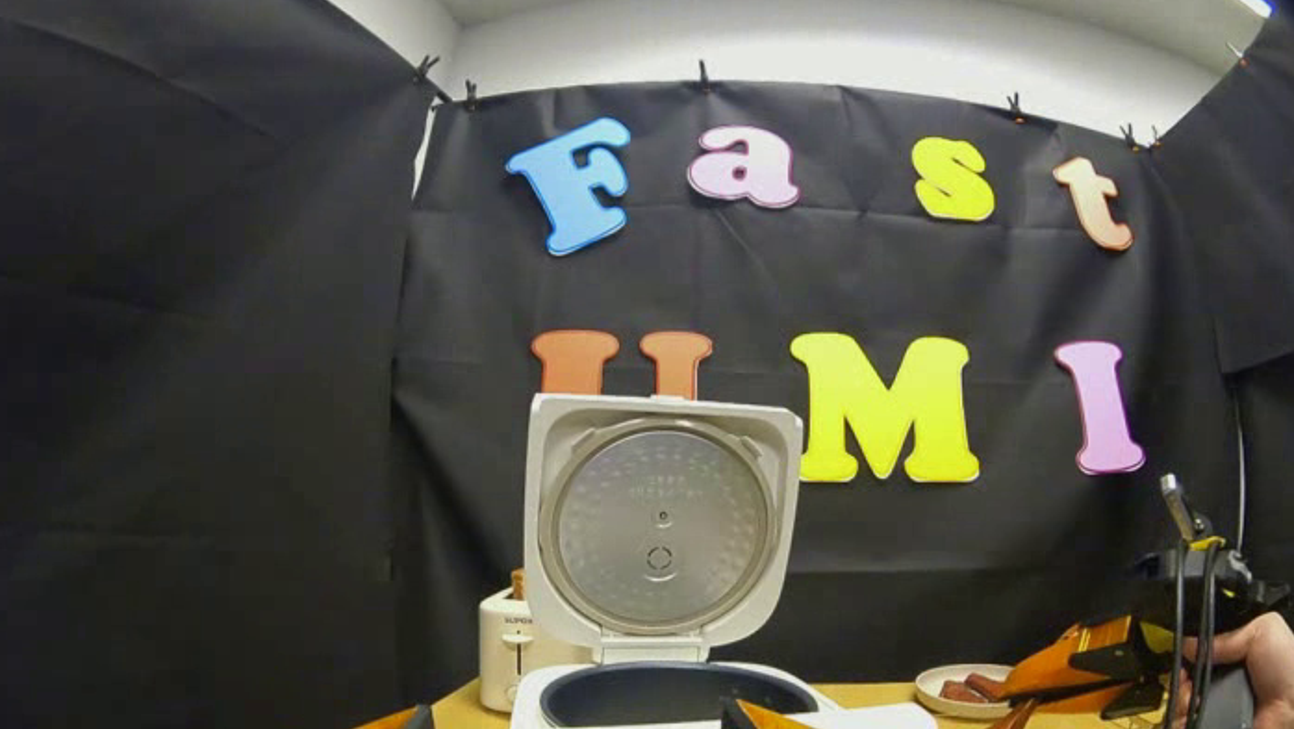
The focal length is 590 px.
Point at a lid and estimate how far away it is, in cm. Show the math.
Pixel: (662, 472)
Endpoints: (526, 524), (791, 536)
Size in the image = sqrt((791 - 526)^2 + (536 - 524)^2) = 265 px
Physical size: about 22.6 cm
Distance from the camera = focal length * physical size / size in the image = 590 * 22.6 / 265 = 50.3 cm
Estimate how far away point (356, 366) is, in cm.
94.2
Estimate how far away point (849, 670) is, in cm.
86.4
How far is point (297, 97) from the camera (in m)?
0.733
